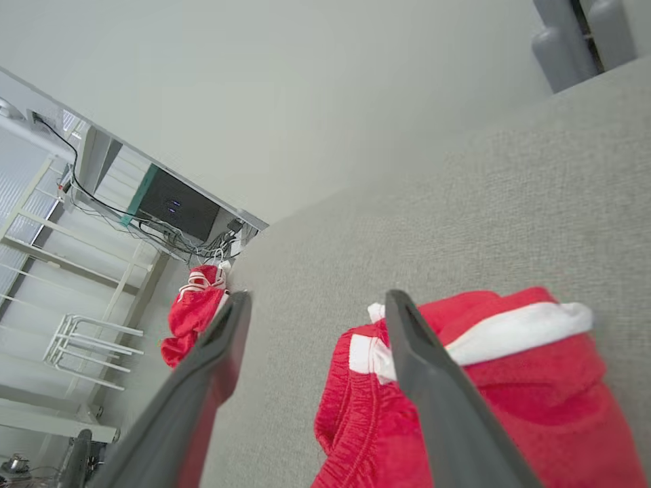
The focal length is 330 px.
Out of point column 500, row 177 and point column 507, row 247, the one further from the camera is point column 500, row 177.
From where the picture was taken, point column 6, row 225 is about 2.1m away.
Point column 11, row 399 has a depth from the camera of 2.1m.
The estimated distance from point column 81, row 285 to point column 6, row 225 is 0.6m.
